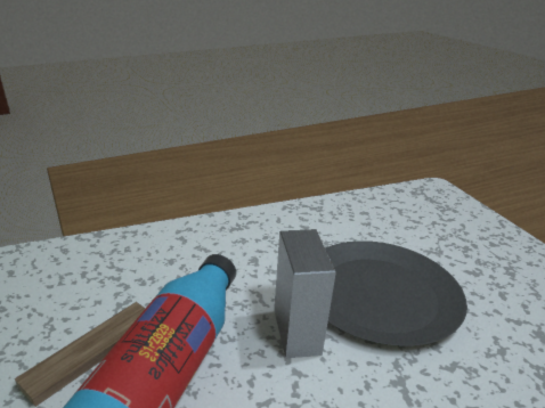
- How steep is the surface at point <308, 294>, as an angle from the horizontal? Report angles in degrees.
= 90
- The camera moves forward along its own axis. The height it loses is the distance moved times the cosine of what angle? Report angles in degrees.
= 60
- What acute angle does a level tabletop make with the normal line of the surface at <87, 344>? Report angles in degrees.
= 90
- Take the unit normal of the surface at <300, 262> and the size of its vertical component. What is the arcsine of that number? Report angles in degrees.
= 90
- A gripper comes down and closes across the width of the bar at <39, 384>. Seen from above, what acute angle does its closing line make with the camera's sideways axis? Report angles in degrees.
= 36
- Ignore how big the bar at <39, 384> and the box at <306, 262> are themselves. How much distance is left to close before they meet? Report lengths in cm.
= 9.8
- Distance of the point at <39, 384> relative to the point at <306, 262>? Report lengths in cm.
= 20.0
